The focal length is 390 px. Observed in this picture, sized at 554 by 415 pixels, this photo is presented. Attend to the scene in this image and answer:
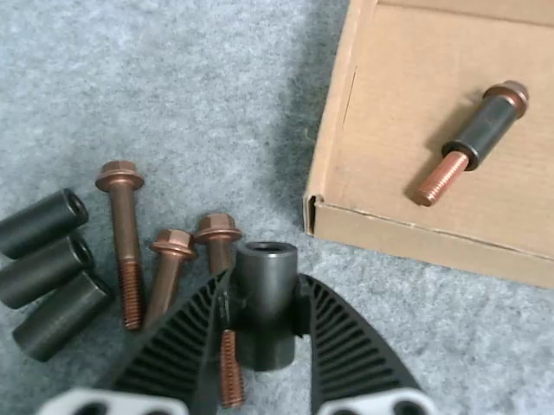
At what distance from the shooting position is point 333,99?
149 mm

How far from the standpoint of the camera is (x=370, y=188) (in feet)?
0.580

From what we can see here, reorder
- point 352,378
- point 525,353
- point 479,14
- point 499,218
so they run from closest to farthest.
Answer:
point 352,378 → point 525,353 → point 499,218 → point 479,14

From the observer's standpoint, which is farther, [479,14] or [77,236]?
[479,14]

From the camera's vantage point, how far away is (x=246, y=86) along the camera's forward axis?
0.205 meters

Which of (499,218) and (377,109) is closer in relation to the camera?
(499,218)

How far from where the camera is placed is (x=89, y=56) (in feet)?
0.713

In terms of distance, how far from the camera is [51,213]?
6.43 inches

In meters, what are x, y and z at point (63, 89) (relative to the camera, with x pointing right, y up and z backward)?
(-0.119, 0.063, -0.208)

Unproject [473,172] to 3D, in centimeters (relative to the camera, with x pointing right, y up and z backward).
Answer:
(8.5, 1.6, -17.8)

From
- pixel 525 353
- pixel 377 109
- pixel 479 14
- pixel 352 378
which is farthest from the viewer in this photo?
pixel 479 14

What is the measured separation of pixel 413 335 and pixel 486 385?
30 mm

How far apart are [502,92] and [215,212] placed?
14.0 centimetres

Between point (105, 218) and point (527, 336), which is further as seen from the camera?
point (105, 218)

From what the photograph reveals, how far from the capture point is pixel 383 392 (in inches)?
3.08

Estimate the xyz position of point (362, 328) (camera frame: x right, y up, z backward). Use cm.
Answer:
(1.8, -3.0, -9.6)

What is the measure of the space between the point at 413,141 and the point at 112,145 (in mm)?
146

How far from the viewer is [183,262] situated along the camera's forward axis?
0.526 ft

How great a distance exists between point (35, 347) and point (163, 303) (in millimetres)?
47

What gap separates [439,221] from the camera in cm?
16.9

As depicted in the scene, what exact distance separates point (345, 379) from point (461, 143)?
0.123 metres

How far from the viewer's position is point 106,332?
0.516ft

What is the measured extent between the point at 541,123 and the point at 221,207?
6.22 inches
